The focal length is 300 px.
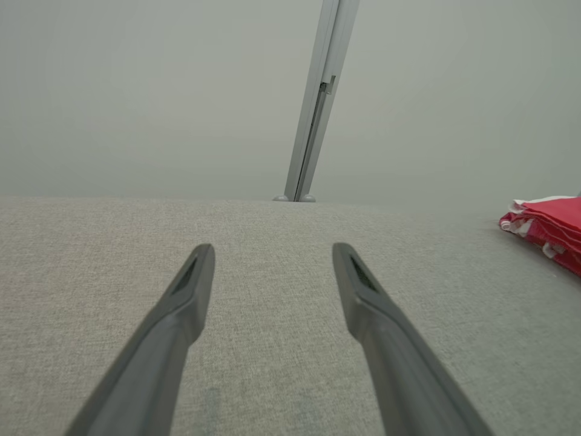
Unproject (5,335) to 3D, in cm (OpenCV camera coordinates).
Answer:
(-15.5, 6.3, 14.7)

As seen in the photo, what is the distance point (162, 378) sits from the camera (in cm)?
6.1

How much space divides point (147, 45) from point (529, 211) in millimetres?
617

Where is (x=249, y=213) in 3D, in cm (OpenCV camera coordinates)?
(-4.6, -0.5, 32.7)

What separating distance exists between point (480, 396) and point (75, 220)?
0.338 metres

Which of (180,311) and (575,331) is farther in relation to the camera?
(575,331)

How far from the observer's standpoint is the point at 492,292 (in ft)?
0.886

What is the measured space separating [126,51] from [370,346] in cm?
59.0

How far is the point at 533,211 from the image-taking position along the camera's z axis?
37.4 cm

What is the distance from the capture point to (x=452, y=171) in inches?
32.66

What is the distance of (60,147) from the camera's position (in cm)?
51.5

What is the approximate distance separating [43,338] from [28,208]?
18.4 cm

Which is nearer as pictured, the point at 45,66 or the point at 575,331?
the point at 575,331

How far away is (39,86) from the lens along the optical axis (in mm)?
466

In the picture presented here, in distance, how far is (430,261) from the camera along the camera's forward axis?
0.977 feet

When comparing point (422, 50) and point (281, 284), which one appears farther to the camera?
point (422, 50)

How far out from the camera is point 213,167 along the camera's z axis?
0.620 meters

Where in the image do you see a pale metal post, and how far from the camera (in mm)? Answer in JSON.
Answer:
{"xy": [317, 103], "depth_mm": 634}
